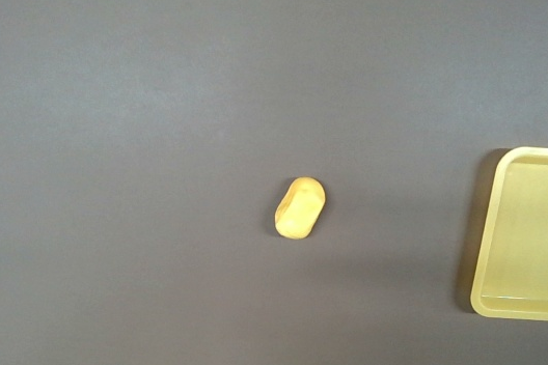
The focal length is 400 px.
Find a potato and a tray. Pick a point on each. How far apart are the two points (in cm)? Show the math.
Potato: at (299, 208), depth ≈ 59.0 cm
Tray: at (540, 233), depth ≈ 62.0 cm
Difference across the image ≈ 37.9 cm
Depth difference = 62.0 - 59.0 = 3.0 cm
Distance = √(difference across the image² + depth difference²) = √(37.9² + 3.0²) = 38.0 cm
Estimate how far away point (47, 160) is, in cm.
62.0
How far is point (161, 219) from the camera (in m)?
0.638
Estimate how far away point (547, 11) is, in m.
0.542
